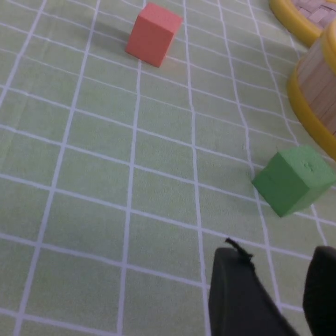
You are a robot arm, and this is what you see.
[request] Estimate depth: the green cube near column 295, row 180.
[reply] 28.4cm from the camera.
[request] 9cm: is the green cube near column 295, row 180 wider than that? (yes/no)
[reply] no
